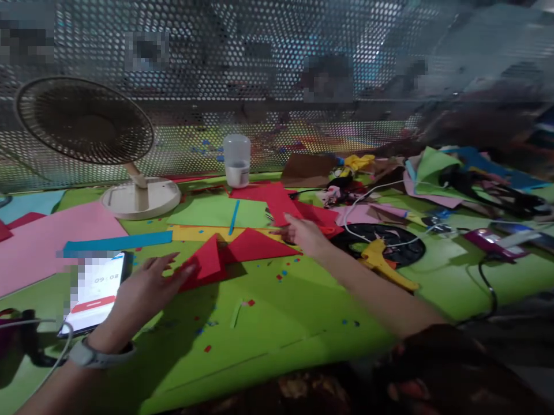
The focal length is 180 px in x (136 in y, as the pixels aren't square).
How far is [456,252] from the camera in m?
0.47

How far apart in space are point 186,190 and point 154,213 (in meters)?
0.14

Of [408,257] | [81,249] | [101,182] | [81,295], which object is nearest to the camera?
[81,295]

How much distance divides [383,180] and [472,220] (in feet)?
0.92

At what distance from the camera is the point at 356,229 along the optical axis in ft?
1.62

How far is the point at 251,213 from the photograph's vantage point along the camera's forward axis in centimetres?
49.7

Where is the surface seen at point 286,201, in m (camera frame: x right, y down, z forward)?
(0.023, -0.020, 0.492)

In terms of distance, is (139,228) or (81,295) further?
(139,228)

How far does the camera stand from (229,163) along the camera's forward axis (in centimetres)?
49.7

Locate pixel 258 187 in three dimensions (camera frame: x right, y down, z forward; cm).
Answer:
(-5.9, -8.4, 57.1)

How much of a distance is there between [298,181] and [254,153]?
27.4 centimetres

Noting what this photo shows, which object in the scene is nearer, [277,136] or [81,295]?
[81,295]

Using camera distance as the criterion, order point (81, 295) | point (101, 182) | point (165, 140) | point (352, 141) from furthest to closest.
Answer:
point (352, 141), point (165, 140), point (101, 182), point (81, 295)

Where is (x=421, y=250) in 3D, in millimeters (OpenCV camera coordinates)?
(340, 136, 467)

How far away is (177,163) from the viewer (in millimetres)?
761

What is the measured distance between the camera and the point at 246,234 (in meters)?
0.43

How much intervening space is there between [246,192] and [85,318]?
457mm

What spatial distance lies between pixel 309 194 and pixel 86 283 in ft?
1.91

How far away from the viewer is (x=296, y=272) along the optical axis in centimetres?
37.7

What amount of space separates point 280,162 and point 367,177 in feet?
1.09

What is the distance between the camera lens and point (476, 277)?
429 millimetres

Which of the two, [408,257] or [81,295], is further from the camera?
[408,257]

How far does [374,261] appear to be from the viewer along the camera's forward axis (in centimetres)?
39.0
